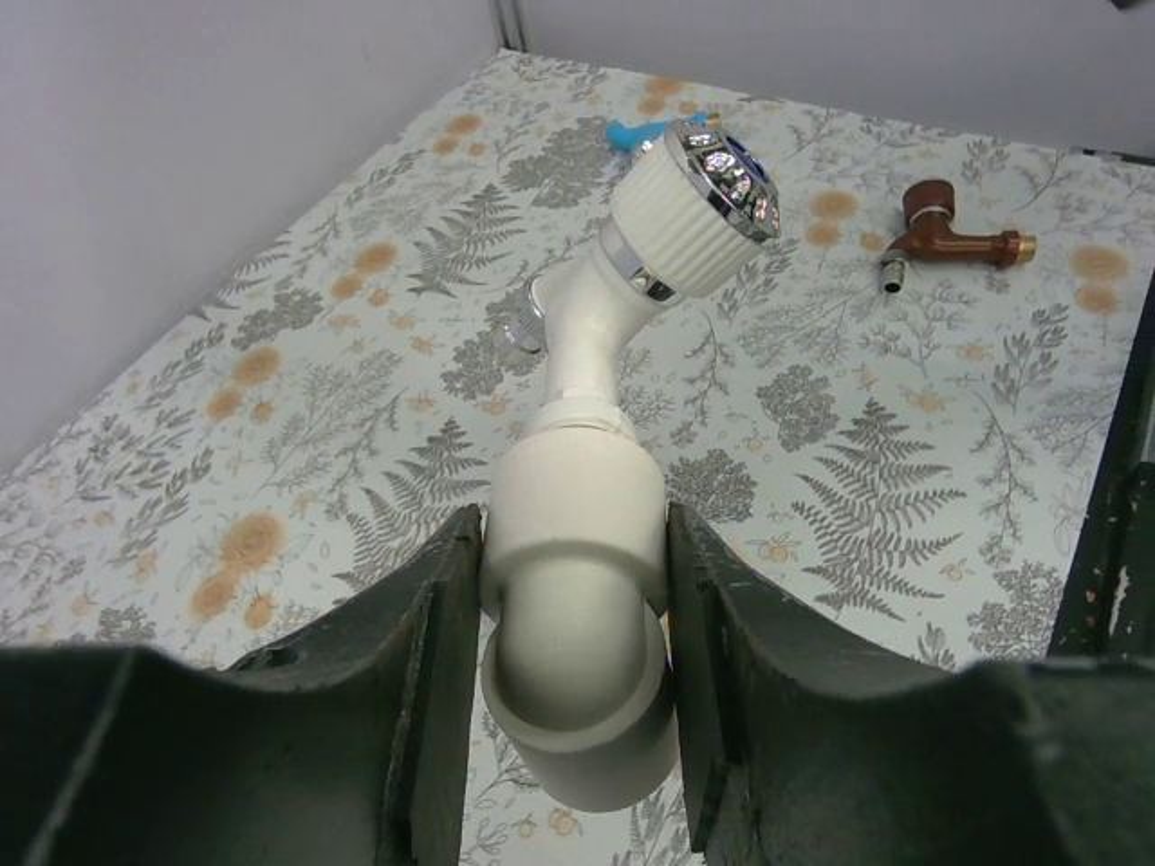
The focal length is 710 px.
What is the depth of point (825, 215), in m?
0.598
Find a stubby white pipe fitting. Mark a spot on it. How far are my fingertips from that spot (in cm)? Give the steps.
Where the fingertips would meet: pixel (578, 528), depth ≈ 14.9 cm
Stubby white pipe fitting: pixel (574, 668), depth ≈ 11.3 cm
Ahead = object depth - fingertip depth = 11.3 - 14.9 = -3.6 cm
Right of the fingertips ≈ 0.0 cm
Down from the fingertips ≈ 1.8 cm
Straight-line distance = sqrt(ahead^2 + right^2 + down^2) = sqrt((-3.6)^2 + 0.0^2 + 1.8^2) = 4.0 cm
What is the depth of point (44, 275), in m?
0.538
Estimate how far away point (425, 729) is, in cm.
9.0
